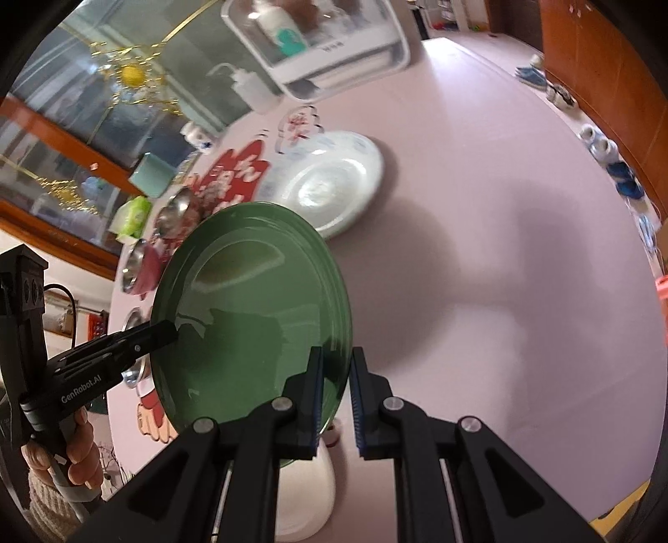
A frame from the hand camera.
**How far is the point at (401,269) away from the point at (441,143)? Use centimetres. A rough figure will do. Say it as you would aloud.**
eighteen centimetres

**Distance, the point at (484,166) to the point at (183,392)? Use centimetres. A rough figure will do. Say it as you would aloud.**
thirty-seven centimetres

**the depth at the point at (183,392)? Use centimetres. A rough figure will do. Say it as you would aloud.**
sixteen centimetres

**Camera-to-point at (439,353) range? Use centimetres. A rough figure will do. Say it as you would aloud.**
twenty-one centimetres

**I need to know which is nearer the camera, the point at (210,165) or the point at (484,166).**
the point at (484,166)

